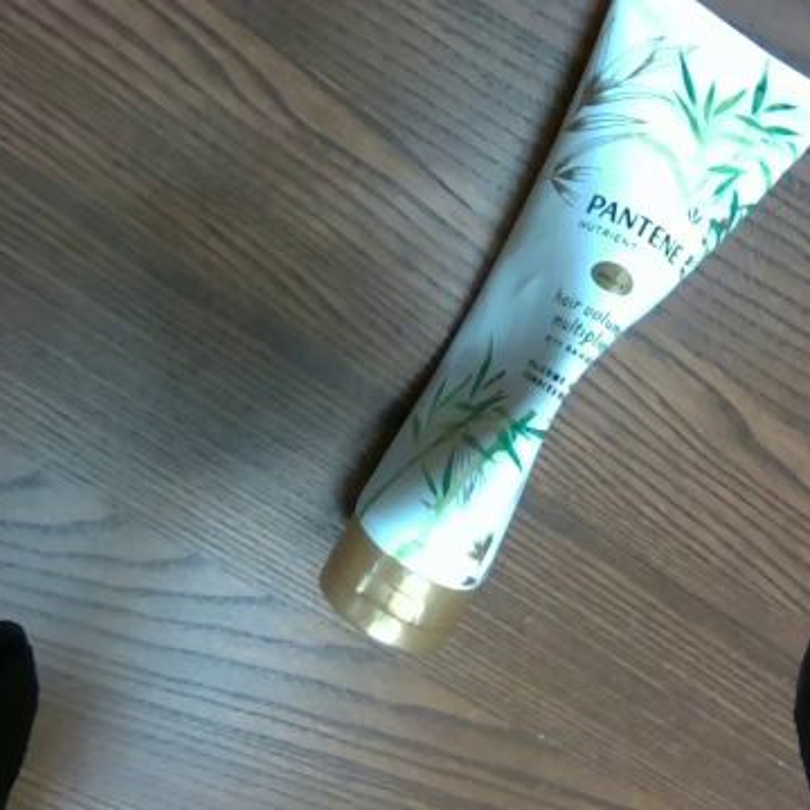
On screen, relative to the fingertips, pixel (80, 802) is lower.
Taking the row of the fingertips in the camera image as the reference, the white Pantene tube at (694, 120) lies above it.
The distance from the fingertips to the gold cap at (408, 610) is 13 cm.
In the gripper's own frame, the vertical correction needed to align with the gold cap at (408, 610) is 8 cm down.
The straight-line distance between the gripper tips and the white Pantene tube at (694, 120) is 18 cm.
